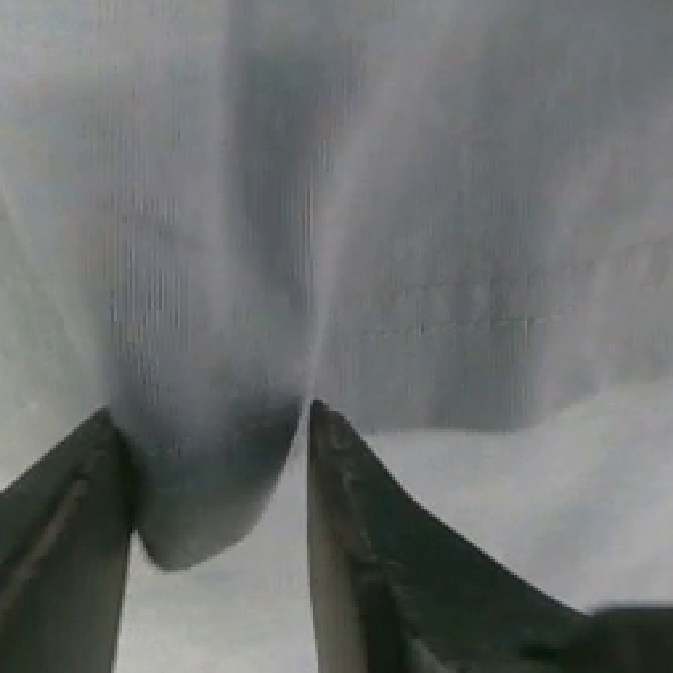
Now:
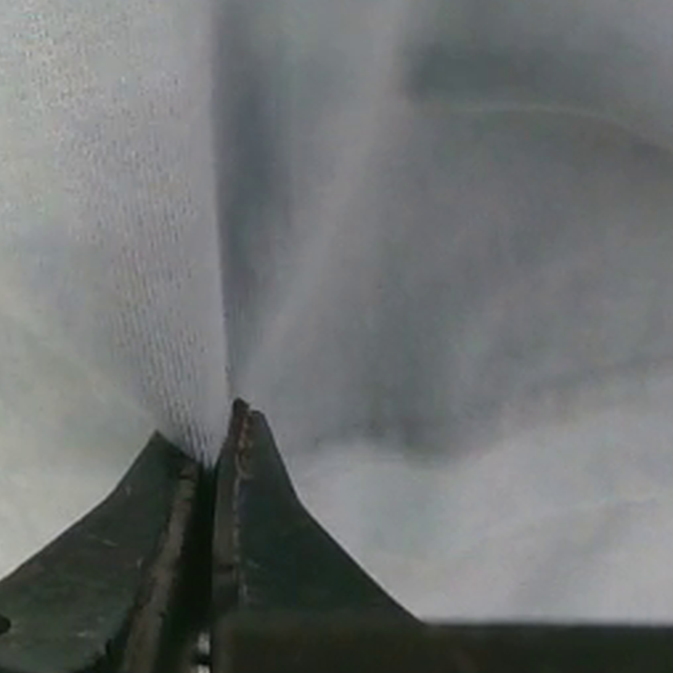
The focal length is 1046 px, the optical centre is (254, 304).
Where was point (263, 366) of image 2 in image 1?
[333, 212]
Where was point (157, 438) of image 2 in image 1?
on the gripper
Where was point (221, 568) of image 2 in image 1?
on the gripper
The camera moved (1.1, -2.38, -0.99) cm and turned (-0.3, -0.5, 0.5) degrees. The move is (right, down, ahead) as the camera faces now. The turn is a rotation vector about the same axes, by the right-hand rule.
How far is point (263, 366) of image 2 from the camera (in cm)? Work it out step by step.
In image 1: (333, 212)
Lens distortion: small
Without the rotation = (333, 212) rotated by (0.3, 0.5, -0.5) degrees = (341, 206)
Shift in y = 206 - 366 = -160 px
Pixels from centre = 206 - 304 = -98 px
Depth = (focal length * move down - pixels from centre * move ahead) / shift = (1046 * (-2.38) - (-98) * (-0.99)) / (-160) = (-2489.48 - 97.02) / (-160) = -2586.5 / (-160) = 16.2 cm
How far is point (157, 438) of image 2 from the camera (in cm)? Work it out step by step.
In image 1: it moves with the camera, so can't triangulate
Estimated depth: about 12.9 cm
